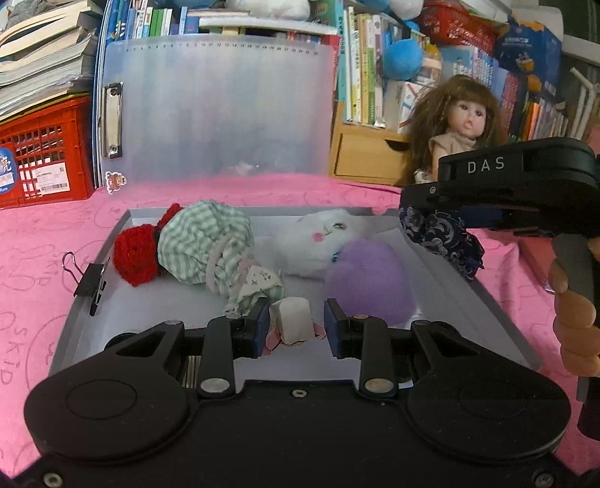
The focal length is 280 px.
1. Say the depth of the tray at [74, 326].
It's roughly 12.1 cm from the lens.
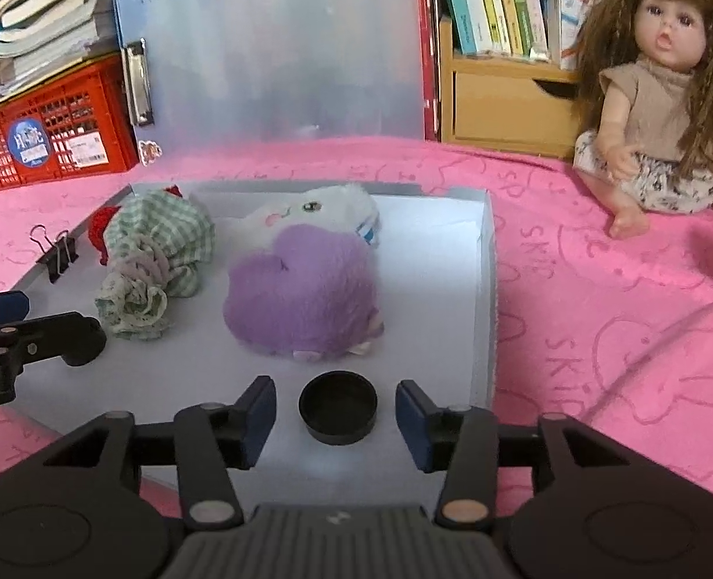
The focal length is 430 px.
2. Say the depth of point [117, 155].
It's roughly 44.8 cm from the lens.
